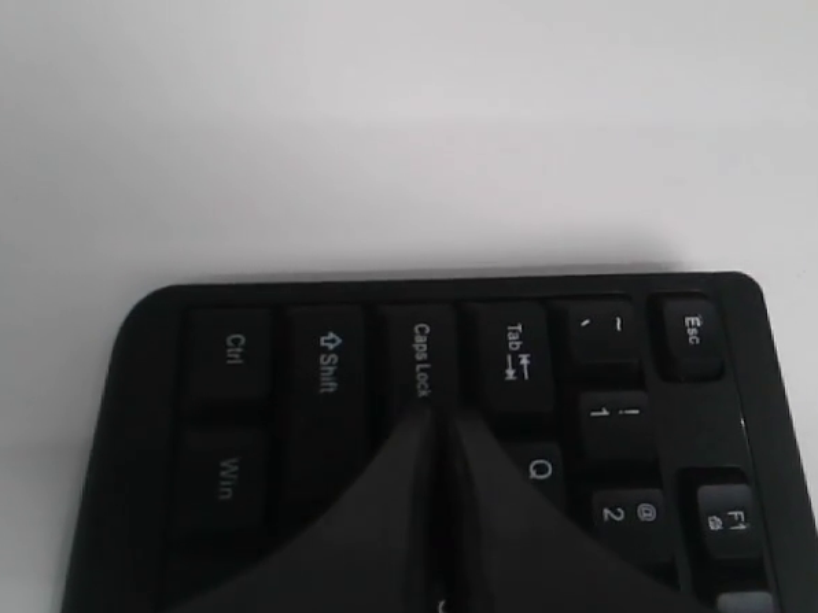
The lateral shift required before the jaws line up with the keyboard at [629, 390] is 3.9 cm to the right.
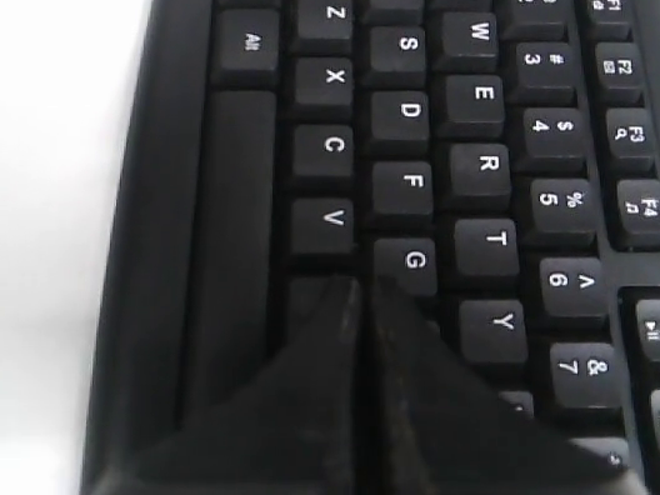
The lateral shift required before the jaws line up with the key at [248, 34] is 2.9 cm to the left.
